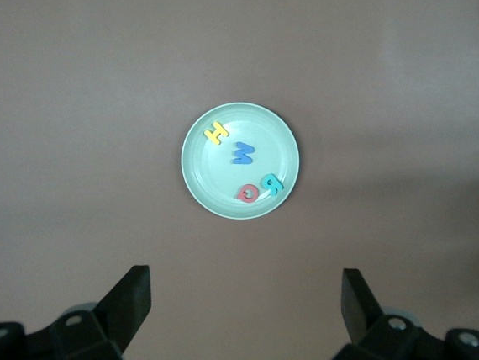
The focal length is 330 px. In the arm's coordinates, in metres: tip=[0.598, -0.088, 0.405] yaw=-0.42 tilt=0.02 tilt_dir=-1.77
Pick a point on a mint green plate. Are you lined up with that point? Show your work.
Mint green plate: pixel (204, 182)
Spot straight below the gripper: (260, 173)
Gap right in the image ≈ -0.098 m
Gap up in the image ≈ -0.013 m
Image right, in the arm's axes = (cos(yaw), sin(yaw)) = (cos(-0.42), sin(-0.42)) = (0.913, -0.408)
Image up, in the arm's axes = (-sin(yaw), cos(yaw)) = (0.408, 0.913)
Move = gap right × image right + gap up × image up = -0.098 × (0.913, -0.408) + (-0.013) × (0.408, 0.913) = (-0.095, 0.028) m
Goal = tip + move = (0.598, -0.088) + (-0.095, 0.028) = (0.503, -0.060) m
Length of the move = √((-0.095)² + 0.028²) = 0.099 m
Lined up (within 0.02 m)? 0.099 ≥ 0.02, so no
